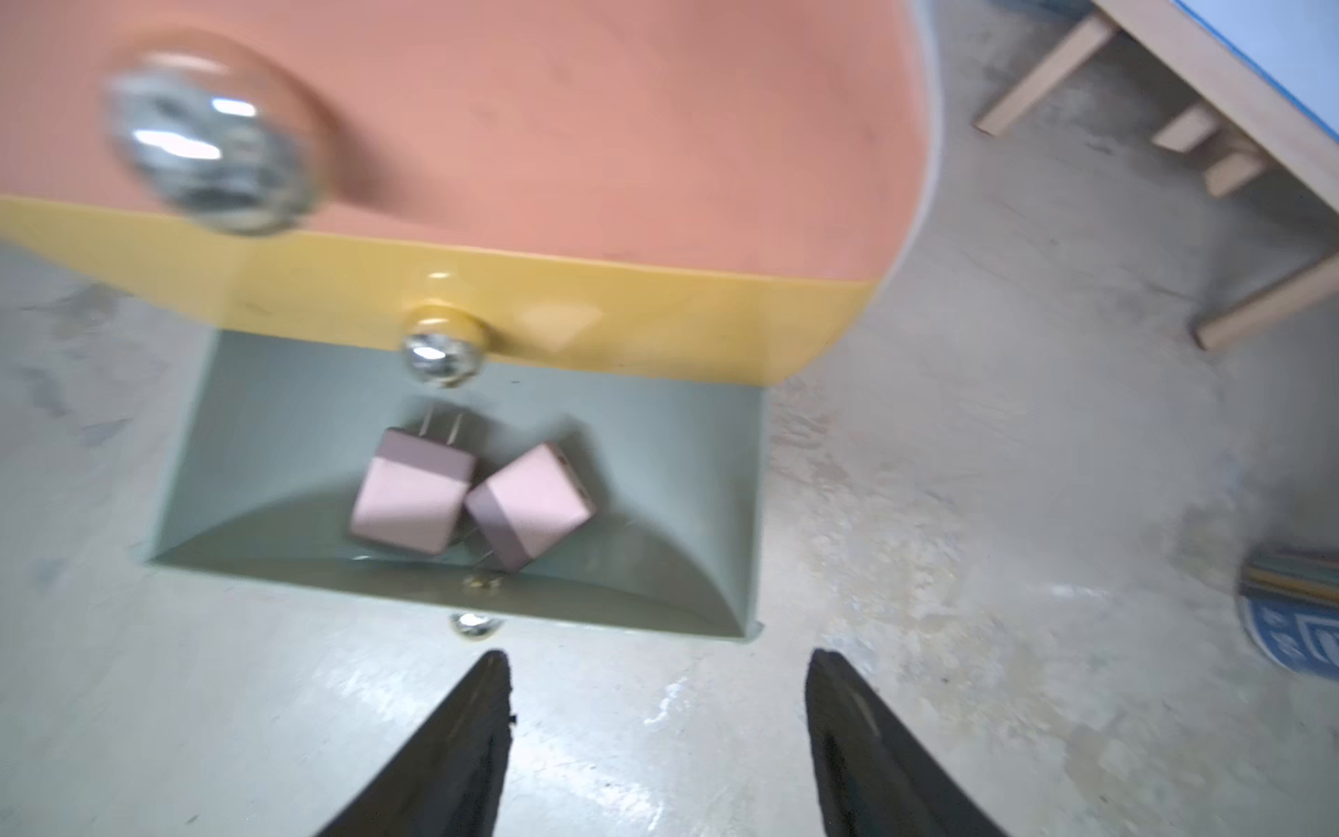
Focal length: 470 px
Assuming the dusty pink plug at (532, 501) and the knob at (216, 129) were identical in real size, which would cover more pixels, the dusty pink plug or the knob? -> the knob
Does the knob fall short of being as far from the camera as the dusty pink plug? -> yes
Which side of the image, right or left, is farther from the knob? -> right
